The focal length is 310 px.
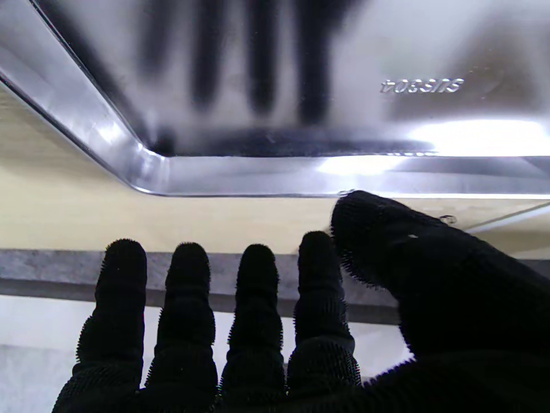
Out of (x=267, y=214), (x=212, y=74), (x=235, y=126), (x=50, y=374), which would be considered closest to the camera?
(x=212, y=74)

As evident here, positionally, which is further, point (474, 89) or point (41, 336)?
point (41, 336)

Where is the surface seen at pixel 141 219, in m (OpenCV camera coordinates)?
(-0.121, 0.012, 0.275)

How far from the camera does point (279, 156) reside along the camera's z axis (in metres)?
0.156

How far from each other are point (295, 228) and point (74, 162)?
0.198 metres

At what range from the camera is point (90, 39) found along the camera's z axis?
84 mm

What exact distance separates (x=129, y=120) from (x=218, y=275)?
357 mm

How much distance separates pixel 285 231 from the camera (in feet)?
1.057

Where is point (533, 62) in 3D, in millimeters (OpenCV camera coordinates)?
(76, -43, 97)

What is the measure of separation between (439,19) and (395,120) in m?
0.047

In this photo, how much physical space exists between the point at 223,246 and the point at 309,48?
0.338 metres

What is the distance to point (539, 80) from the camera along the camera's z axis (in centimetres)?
10.5

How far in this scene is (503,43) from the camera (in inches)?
3.54

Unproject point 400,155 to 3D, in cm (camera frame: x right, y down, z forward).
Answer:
(6.0, -2.5, 15.6)

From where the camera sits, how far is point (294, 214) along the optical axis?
0.259 meters

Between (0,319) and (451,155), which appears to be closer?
(451,155)

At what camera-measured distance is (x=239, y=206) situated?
0.237m

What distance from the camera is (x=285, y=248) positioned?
411mm

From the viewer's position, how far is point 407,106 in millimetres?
118

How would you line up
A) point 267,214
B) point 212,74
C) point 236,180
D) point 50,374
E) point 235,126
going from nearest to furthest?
point 212,74 → point 235,126 → point 236,180 → point 267,214 → point 50,374

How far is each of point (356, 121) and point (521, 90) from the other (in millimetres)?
54

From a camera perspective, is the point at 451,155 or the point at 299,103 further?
the point at 451,155

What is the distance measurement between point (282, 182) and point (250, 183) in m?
0.016
